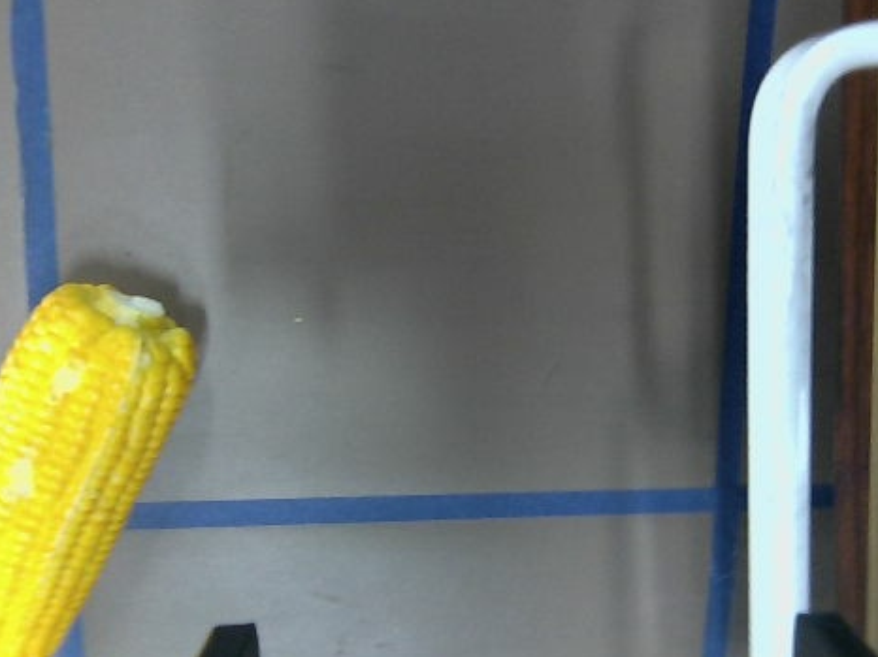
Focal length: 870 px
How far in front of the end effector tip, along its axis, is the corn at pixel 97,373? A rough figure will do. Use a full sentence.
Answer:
The approach depth from the fingertips to the corn at pixel 97,373 is about 9 centimeters.
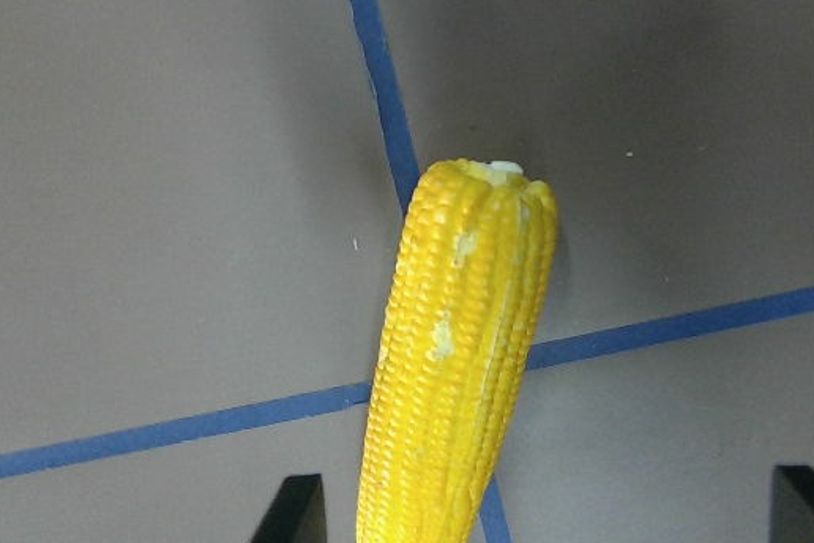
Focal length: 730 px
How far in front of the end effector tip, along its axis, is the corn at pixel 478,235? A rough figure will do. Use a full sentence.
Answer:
The approach depth from the fingertips to the corn at pixel 478,235 is about 7 centimeters.
